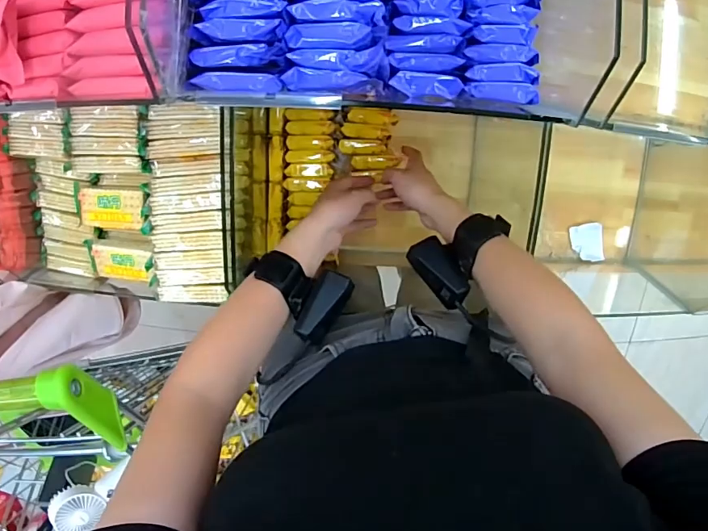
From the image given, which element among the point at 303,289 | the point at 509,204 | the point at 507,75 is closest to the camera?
the point at 507,75

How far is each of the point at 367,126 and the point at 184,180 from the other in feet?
0.796

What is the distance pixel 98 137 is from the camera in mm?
463

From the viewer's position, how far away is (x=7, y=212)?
534mm

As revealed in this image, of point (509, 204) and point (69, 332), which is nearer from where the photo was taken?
point (69, 332)

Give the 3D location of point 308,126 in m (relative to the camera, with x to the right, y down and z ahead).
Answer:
(-0.057, -0.175, 0.606)

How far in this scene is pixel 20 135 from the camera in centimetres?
46.1

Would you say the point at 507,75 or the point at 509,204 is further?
the point at 509,204

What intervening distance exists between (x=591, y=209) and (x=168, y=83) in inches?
25.27

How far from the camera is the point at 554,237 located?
28.52 inches

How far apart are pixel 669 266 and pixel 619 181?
0.192 meters

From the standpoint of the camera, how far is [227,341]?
38.7 cm

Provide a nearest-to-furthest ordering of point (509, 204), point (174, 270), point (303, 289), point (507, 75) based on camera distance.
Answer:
point (507, 75) < point (303, 289) < point (174, 270) < point (509, 204)

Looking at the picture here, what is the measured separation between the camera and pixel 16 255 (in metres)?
0.563

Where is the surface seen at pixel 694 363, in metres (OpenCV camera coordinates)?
(1.188, 0.376, 1.414)

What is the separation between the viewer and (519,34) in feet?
1.237

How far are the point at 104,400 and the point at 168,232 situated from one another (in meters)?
0.211

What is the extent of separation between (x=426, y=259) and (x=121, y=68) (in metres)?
0.315

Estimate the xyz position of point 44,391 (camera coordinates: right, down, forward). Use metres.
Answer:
(-0.226, 0.101, 0.309)

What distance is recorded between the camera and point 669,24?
93.11 inches

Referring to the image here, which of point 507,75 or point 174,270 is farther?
point 174,270

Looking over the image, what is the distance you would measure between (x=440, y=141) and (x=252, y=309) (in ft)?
1.227

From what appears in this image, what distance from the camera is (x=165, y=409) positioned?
1.114ft
